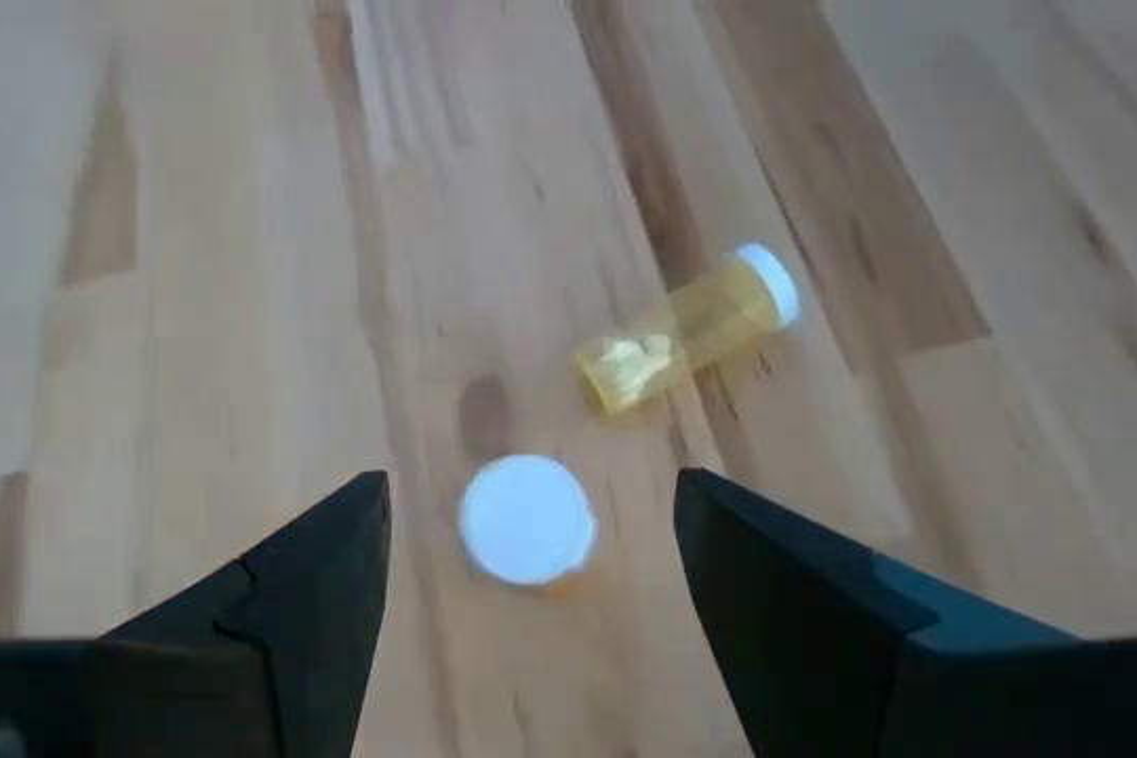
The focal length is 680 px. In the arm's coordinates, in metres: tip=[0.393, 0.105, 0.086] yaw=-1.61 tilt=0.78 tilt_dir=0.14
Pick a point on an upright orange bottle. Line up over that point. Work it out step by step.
Upright orange bottle: at (527, 519)
Going straight down, the gripper lands at: (558, 532)
Error right in the image: about -0.006 m
Error up in the image: about 0.003 m
Image right, in the arm's axes = (cos(yaw), sin(yaw)) = (cos(-1.61), sin(-1.61)) = (-0.039, -0.999)
Image up, in the arm's axes = (-sin(yaw), cos(yaw)) = (0.999, -0.039)
Move = error right * image right + error up * image up = -0.006 * (-0.039, -0.999) + 0.003 * (0.999, -0.039) = (0.003, 0.006) m
Target = tip + move = (0.393, 0.105) + (0.003, 0.006) = (0.396, 0.111) m
Distance to move = sqrt(0.003^2 + 0.006^2) = 0.007 m
Lined up already (within 0.02 m)? 0.007 < 0.02, so yes
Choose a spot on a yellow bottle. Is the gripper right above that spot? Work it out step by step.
Yellow bottle: at (683, 333)
Going straight down, the gripper lands at: (558, 532)
Error right in the image: about 0.037 m
Error up in the image: about 0.071 m
Image right, in the arm's axes = (cos(yaw), sin(yaw)) = (cos(-1.61), sin(-1.61)) = (-0.039, -0.999)
Image up, in the arm's axes = (-sin(yaw), cos(yaw)) = (0.999, -0.039)
Move = error right * image right + error up * image up = 0.037 * (-0.039, -0.999) + 0.071 * (0.999, -0.039) = (0.069, -0.040) m
Target = tip + move = (0.393, 0.105) + (0.069, -0.040) = (0.462, 0.065) m
Distance to move = sqrt(0.069^2 + (-0.040)^2) = 0.080 m
Lined up (within 0.02 m)? 0.080 >= 0.02, so no
